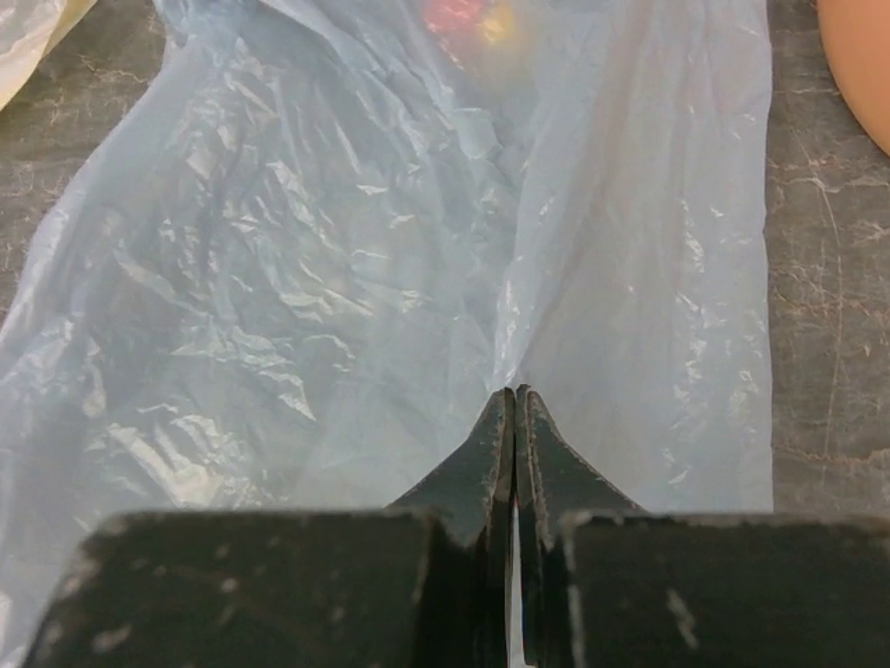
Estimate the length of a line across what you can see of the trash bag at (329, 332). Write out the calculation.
Actual span ≈ 33.7 cm
Edges: (1, 333), (765, 331)
Apparent span = sqrt((765 - 1)^2 + (333 - 331)^2) = 764 px
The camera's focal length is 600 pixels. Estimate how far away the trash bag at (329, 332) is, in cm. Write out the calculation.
Distance from the camera = focal length * actual span / apparent span = 600 * 33.7 / 764 = 26.5 cm
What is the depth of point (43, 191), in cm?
30.0
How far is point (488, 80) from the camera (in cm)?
27.0
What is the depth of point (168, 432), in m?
0.262
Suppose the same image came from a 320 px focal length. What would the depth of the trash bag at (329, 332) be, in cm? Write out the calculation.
Distance from the camera = focal length * actual span / apparent span = 320 * 33.7 / 764 = 14.1 cm
